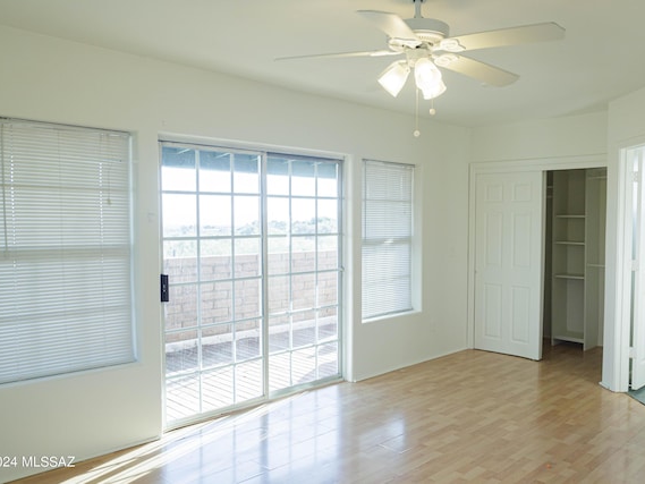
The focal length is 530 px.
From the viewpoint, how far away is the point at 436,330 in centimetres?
576

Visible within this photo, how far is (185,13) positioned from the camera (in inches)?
108

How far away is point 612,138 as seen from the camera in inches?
179

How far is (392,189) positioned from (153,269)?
2662 millimetres

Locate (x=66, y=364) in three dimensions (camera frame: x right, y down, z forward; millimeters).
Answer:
(-1580, 756, 3313)

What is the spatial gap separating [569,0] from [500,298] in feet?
13.0

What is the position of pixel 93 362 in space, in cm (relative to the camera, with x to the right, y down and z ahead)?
(-146, 77, 342)

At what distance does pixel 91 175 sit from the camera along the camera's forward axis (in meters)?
3.38

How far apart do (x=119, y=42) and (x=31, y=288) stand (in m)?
1.56

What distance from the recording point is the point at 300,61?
140 inches

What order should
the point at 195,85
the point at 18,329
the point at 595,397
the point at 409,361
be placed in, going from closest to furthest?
1. the point at 18,329
2. the point at 195,85
3. the point at 595,397
4. the point at 409,361

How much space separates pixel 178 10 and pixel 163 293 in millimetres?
1856

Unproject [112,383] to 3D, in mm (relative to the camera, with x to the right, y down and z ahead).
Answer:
(-1344, 910, 3435)

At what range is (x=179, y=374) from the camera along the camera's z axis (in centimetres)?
389

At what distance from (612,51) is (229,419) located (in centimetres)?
363

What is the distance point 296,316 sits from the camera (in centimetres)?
463

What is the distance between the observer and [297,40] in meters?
3.09

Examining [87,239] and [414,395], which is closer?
[87,239]

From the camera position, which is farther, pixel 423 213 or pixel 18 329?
pixel 423 213

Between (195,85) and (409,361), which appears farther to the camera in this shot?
(409,361)

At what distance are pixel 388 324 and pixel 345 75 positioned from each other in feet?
8.21

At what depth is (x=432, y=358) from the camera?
5680 mm

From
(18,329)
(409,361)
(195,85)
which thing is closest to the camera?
(18,329)
